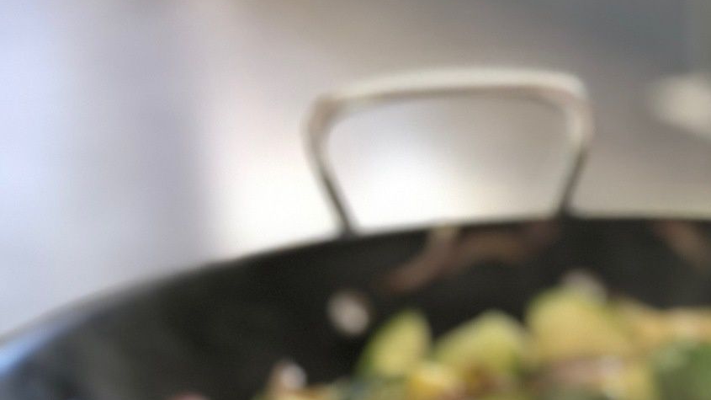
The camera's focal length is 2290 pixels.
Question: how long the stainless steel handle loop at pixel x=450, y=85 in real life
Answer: 99 mm

